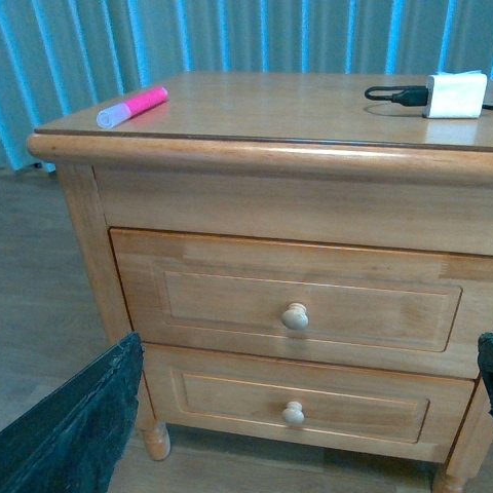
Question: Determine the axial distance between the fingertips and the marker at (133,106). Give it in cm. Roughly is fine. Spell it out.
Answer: Thirty-two centimetres

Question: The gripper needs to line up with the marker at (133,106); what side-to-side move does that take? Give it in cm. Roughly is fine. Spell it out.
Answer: Fourteen centimetres to the left

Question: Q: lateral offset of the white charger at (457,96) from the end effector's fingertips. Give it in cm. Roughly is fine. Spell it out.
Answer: Sixteen centimetres to the right

